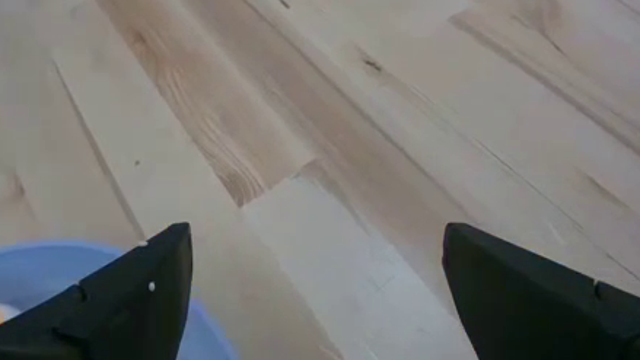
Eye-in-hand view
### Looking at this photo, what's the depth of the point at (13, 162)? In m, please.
about 0.243 m

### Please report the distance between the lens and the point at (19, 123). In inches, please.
about 10.1 in

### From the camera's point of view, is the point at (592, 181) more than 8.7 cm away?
yes

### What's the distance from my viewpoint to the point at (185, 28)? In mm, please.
about 283 mm

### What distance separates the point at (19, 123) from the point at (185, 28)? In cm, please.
about 11.2 cm

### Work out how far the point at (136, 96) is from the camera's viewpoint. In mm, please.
about 258 mm

